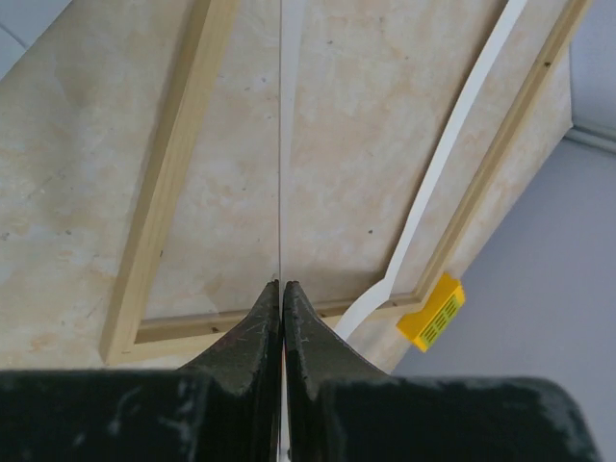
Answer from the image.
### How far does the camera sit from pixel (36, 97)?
17.7 centimeters

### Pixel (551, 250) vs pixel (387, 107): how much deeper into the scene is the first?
31.1 centimeters

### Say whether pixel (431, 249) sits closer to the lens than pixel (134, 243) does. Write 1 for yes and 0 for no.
0

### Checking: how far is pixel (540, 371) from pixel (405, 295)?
25.1 centimeters

